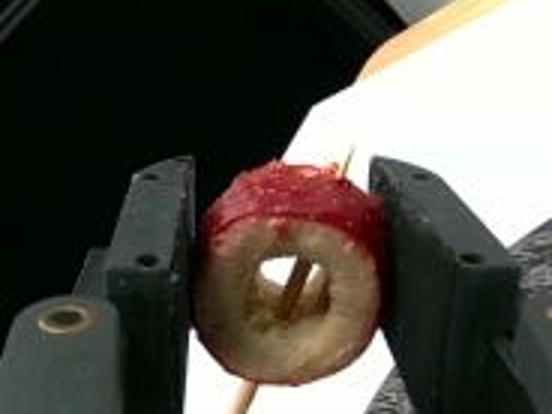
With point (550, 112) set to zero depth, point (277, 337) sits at -198 mm.
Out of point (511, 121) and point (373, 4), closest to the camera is point (511, 121).
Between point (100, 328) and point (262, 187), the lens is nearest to point (100, 328).
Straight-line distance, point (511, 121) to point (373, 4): 1284 mm.
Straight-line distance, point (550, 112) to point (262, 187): 235 mm.
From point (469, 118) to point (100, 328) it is 317 mm.
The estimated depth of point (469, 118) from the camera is 354 mm.
